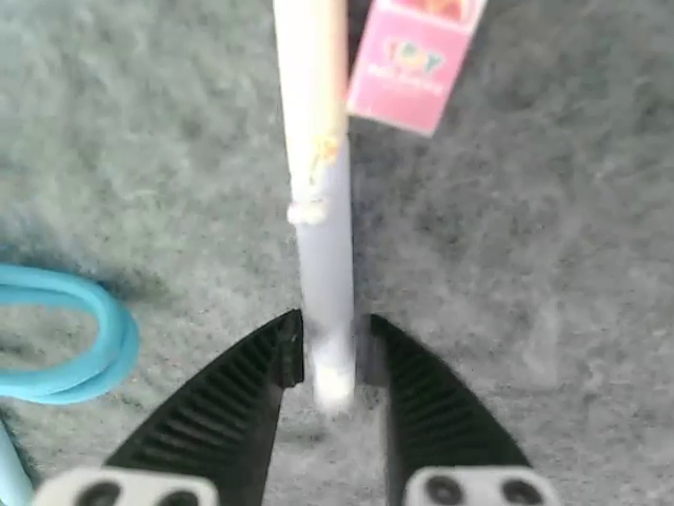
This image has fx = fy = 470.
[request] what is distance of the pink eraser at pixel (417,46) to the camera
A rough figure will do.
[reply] About 3 in
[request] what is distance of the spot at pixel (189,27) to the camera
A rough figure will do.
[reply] About 4 in
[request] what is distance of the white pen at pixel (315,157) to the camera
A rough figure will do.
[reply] About 4 in
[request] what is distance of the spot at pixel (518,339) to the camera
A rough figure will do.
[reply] About 5 in
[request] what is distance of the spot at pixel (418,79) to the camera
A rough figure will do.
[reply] About 3 in
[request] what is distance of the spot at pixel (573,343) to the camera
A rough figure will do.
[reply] About 5 in
